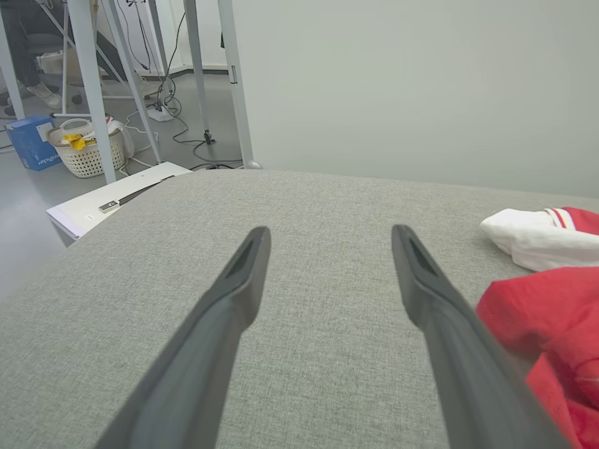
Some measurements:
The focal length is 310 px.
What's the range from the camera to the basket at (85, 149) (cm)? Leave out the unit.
106.8
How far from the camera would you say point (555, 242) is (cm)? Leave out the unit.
20.7
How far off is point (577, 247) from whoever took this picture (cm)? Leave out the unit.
19.6
